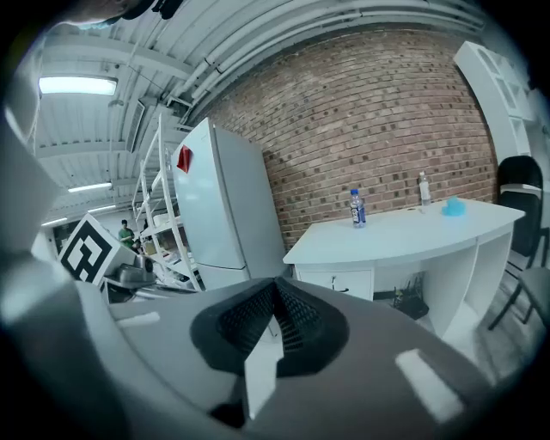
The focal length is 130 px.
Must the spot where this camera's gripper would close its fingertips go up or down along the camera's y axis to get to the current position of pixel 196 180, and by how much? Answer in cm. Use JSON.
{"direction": "up", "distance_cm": 26.1}

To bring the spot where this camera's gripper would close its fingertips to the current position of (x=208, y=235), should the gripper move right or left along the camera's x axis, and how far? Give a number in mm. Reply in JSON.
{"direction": "left", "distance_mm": 394}

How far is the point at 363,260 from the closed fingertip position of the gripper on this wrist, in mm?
399

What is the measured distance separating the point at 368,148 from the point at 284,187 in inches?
28.62

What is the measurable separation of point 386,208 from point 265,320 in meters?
1.06

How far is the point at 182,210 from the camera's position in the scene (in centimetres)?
80.7

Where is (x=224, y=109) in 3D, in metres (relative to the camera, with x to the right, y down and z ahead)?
(-0.624, -1.273, 1.243)

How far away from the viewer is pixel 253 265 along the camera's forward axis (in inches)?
28.81

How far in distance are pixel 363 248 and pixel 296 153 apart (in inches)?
34.11

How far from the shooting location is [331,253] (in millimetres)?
474

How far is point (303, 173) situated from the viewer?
100.8 cm

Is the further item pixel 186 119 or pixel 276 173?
pixel 186 119

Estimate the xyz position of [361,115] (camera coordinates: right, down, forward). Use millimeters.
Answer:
(622, -738, 716)

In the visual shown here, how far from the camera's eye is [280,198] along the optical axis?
44.97 inches

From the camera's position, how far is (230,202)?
663 mm

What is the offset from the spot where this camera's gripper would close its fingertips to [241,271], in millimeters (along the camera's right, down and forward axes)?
(-177, 240, 538)

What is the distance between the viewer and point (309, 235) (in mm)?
779

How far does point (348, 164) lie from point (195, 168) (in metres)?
1.01

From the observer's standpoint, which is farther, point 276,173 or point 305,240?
point 276,173

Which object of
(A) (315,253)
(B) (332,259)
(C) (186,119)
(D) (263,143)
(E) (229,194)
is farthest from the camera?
(C) (186,119)

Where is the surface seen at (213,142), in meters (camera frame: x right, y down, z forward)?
(-0.339, -0.394, 0.604)

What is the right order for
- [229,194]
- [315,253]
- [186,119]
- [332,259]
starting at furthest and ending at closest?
[186,119] > [229,194] > [315,253] > [332,259]

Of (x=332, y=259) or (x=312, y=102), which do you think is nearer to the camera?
(x=332, y=259)

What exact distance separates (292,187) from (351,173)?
47.2cm

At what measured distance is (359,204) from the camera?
2.035ft

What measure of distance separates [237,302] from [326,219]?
3.345ft

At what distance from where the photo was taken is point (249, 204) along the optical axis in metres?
0.81
